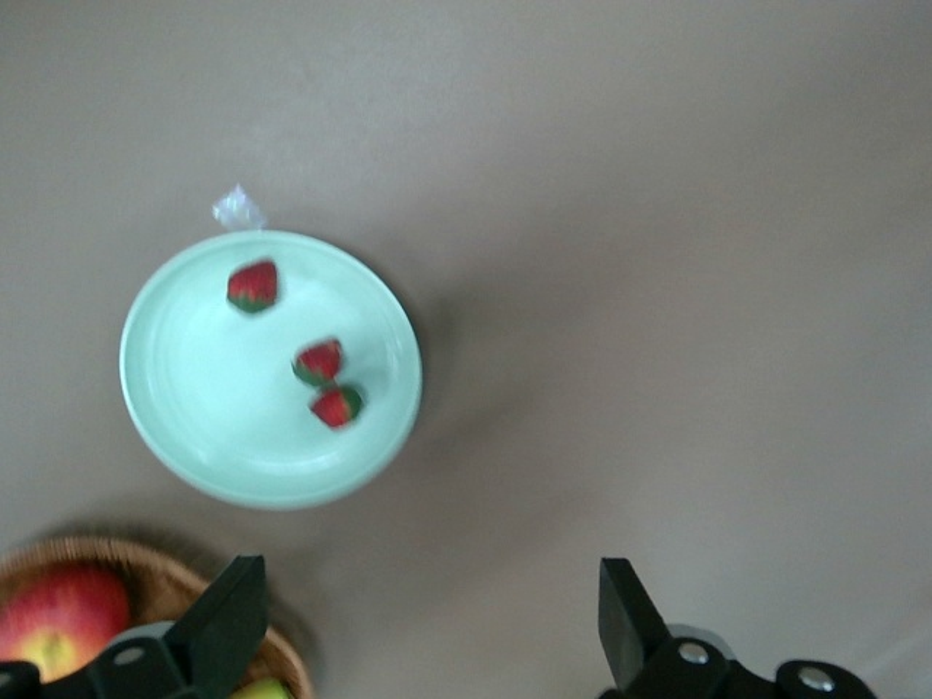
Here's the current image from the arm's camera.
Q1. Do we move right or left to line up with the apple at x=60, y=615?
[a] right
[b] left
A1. [b] left

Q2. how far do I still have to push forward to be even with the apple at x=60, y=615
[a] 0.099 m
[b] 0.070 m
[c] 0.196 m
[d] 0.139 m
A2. [c] 0.196 m

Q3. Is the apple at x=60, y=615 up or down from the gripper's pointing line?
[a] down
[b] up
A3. [a] down

